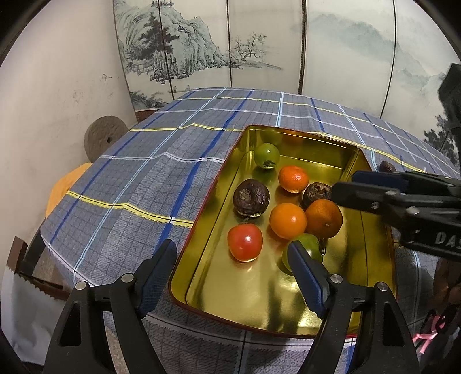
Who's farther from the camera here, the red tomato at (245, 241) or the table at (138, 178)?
table

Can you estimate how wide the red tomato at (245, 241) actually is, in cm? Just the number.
3.1

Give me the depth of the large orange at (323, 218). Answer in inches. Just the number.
5.9

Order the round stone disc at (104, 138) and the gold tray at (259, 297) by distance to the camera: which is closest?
gold tray

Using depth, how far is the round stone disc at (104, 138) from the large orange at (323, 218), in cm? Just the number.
160.0

